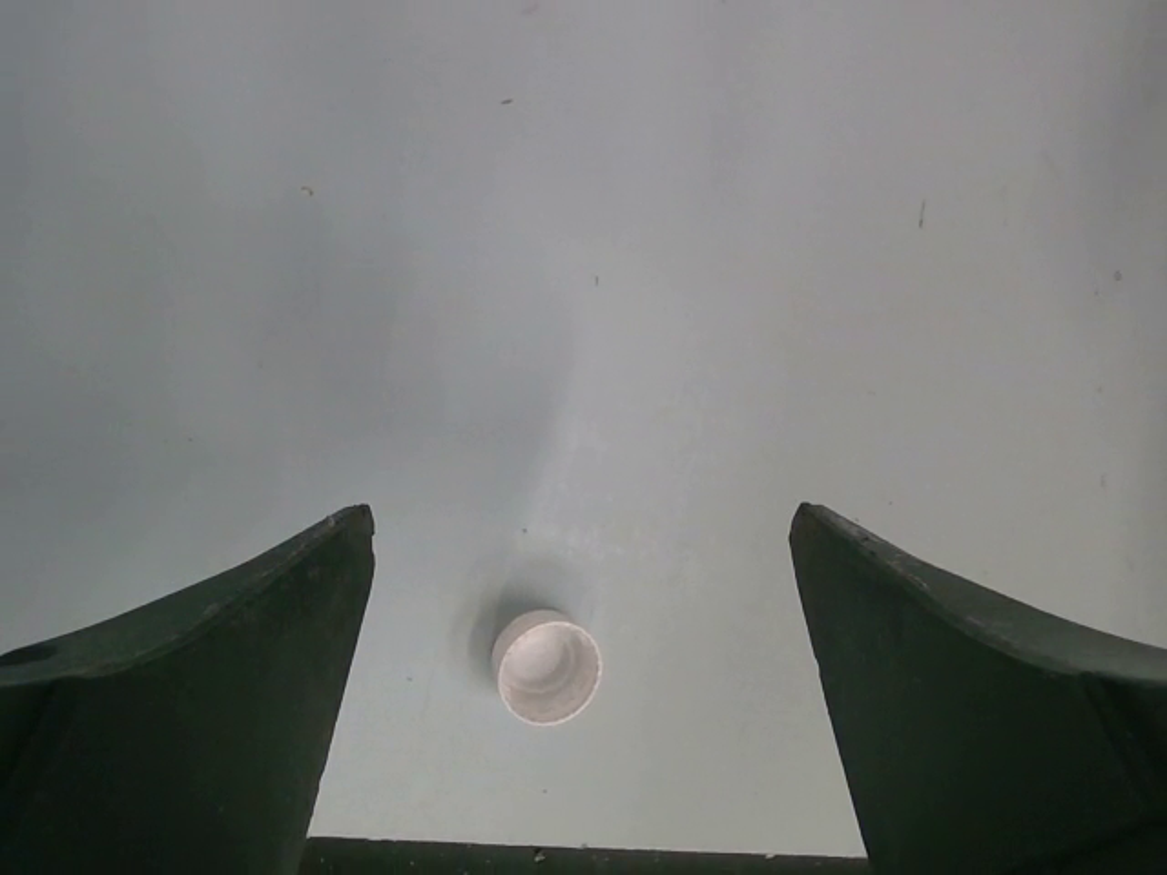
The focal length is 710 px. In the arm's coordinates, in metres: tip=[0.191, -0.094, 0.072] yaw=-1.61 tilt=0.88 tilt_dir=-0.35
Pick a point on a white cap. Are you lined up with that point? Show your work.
White cap: pixel (544, 660)
Going straight down, the gripper lands at: (509, 492)
Offset right in the picture ≈ 0.009 m
Offset up in the picture ≈ -0.051 m
Picture right, in the arm's axes = (cos(yaw), sin(yaw)) = (cos(-1.61), sin(-1.61)) = (-0.039, -0.999)
Picture up, in the arm's axes = (-sin(yaw), cos(yaw)) = (0.999, -0.039)
Move = offset right × picture right + offset up × picture up = 0.009 × (-0.039, -0.999) + (-0.051) × (0.999, -0.039) = (-0.051, -0.007) m
Goal = tip + move = (0.191, -0.094) + (-0.051, -0.007) = (0.140, -0.101) m
Length of the move = √((-0.051)² + (-0.007)²) = 0.051 m
Lined up (within 0.02 m)? 0.051 ≥ 0.02, so no
